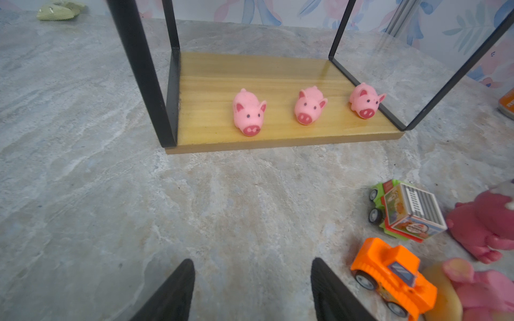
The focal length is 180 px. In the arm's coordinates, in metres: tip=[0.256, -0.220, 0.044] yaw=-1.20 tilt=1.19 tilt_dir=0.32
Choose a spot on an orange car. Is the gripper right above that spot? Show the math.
Orange car: pixel (384, 266)
Spot straight below the gripper: (245, 283)
Offset right in the picture ≈ 0.088 m
Offset up in the picture ≈ 0.005 m
Picture right, in the arm's axes = (cos(yaw), sin(yaw)) = (cos(-1.20), sin(-1.20)) = (0.362, -0.932)
Picture up, in the arm's axes = (-sin(yaw), cos(yaw)) = (0.932, 0.362)
Move = offset right × picture right + offset up × picture up = 0.088 × (0.362, -0.932) + 0.005 × (0.932, 0.362) = (0.037, -0.080) m
Goal = tip + move = (0.256, -0.220) + (0.037, -0.080) = (0.293, -0.300) m
Distance to move = √(0.037² + (-0.080)²) = 0.088 m
Lined up (within 0.02 m)? 0.088 ≥ 0.02, so no
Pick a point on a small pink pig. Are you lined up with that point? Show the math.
Small pink pig: pixel (365, 99)
Spot straight below the gripper: (245, 283)
Offset right in the picture ≈ 0.144 m
Offset up in the picture ≈ 0.180 m
Picture right, in the arm's axes = (cos(yaw), sin(yaw)) = (cos(-1.20), sin(-1.20)) = (0.362, -0.932)
Picture up, in the arm's axes = (-sin(yaw), cos(yaw)) = (0.932, 0.362)
Move = offset right × picture right + offset up × picture up = 0.144 × (0.362, -0.932) + 0.180 × (0.932, 0.362) = (0.220, -0.069) m
Goal = tip + move = (0.256, -0.220) + (0.220, -0.069) = (0.476, -0.289) m
Distance to move = √(0.220² + (-0.069)²) = 0.231 m
Lined up (within 0.02 m)? 0.231 ≥ 0.02, so no
